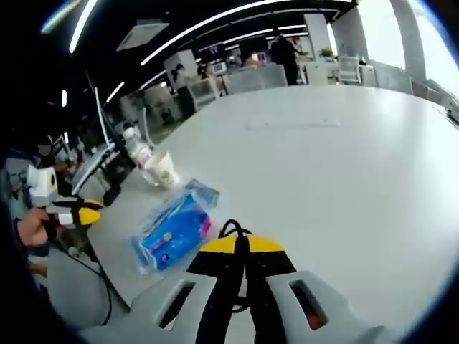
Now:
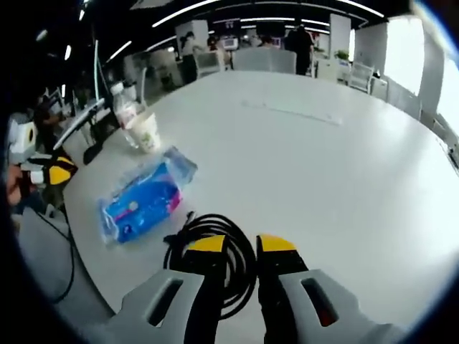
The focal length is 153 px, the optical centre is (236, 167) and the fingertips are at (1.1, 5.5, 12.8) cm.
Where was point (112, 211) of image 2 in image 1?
[148, 243]
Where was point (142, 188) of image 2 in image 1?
[173, 219]
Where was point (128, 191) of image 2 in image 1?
[159, 224]
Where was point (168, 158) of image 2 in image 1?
[192, 190]
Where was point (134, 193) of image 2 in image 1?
[166, 224]
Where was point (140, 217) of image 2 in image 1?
[176, 245]
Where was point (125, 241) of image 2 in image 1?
[165, 268]
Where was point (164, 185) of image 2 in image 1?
[194, 213]
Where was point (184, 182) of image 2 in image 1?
[211, 208]
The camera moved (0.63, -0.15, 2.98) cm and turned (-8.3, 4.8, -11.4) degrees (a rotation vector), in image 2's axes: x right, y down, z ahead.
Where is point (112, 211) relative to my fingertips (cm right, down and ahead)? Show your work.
Match in image 1: (148, 243)
Lens distortion: too large to triangulate
Depth ≈ 16.6 cm
Right of the camera ≈ -18.5 cm
Down from the camera ≈ 6.5 cm
From the fingertips = (right, down, depth) − fingertips = (-18.5, 6.5, 16.6) − (1.1, 5.5, 12.8) = (-19.6, 1.0, 3.8) cm
If I closed now, would that point be between the fingertips? no
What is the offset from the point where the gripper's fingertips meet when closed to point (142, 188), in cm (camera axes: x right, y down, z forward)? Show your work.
Match in image 1: (173, 219)
Lens distortion: too large to triangulate
Depth ≈ 19.9 cm
Right of the camera ≈ -14.3 cm
Down from the camera ≈ 3.1 cm
From the fingertips = (right, down, depth) − fingertips = (-14.3, 3.1, 19.9) − (1.1, 5.5, 12.8) = (-15.4, -2.4, 7.1) cm
If I closed now, would that point be between the fingertips? no
